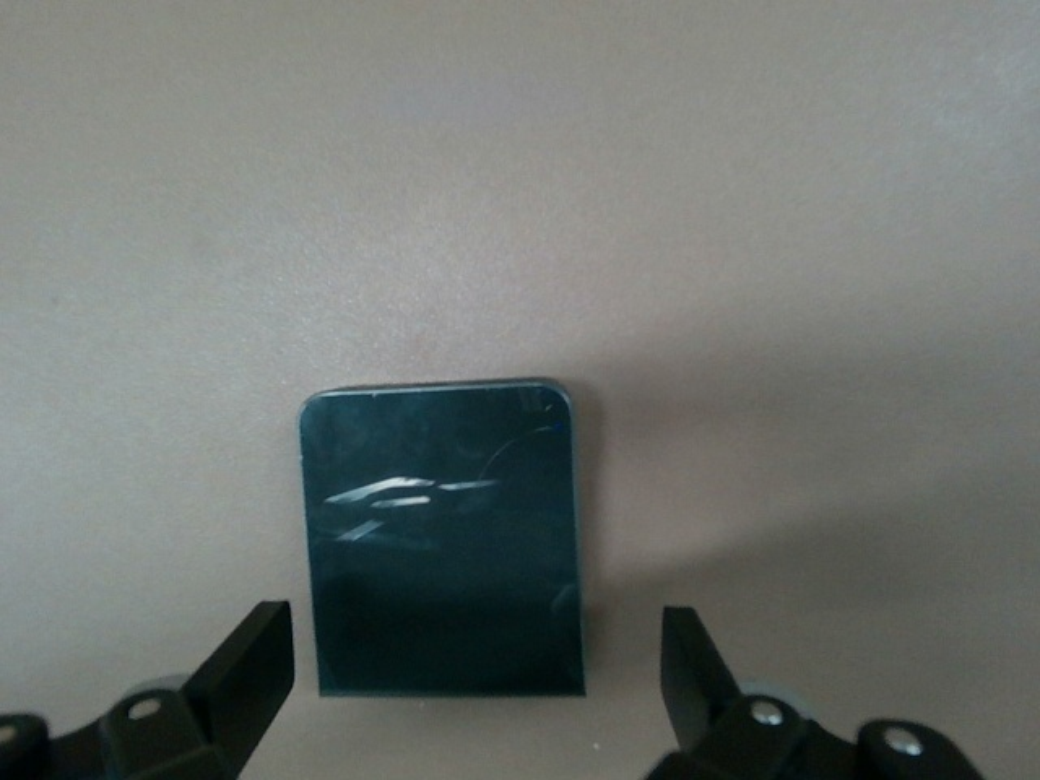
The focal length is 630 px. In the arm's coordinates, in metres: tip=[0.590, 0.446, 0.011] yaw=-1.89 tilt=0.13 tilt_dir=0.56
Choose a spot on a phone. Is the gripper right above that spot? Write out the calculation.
Phone: at (442, 537)
Going straight down, the gripper lands at: (484, 616)
Error right in the image ≈ -0.010 m
Error up in the image ≈ 0.022 m
Image right, in the arm's axes = (cos(yaw), sin(yaw)) = (cos(-1.89), sin(-1.89)) = (-0.314, -0.949)
Image up, in the arm's axes = (-sin(yaw), cos(yaw)) = (0.949, -0.314)
Move = error right × image right + error up × image up = -0.010 × (-0.314, -0.949) + 0.022 × (0.949, -0.314) = (0.024, 0.003) m
New position = tip + move = (0.590, 0.446) + (0.024, 0.003) = (0.614, 0.449) m
Length of the move = √(0.024² + 0.003²) = 0.024 m
Lined up (within 0.02 m)? 0.024 ≥ 0.02, so no
